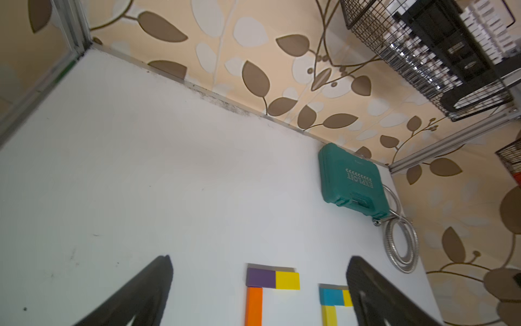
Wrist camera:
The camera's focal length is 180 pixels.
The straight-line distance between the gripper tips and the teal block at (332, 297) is 42.5 cm.
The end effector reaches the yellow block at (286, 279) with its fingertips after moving 5.6 cm right, 29.0 cm down and 17.6 cm forward.
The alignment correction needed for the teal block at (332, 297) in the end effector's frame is 16.3 cm right and 35.1 cm down.
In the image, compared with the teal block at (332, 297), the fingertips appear higher.
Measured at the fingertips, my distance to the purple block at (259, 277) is 31.2 cm.
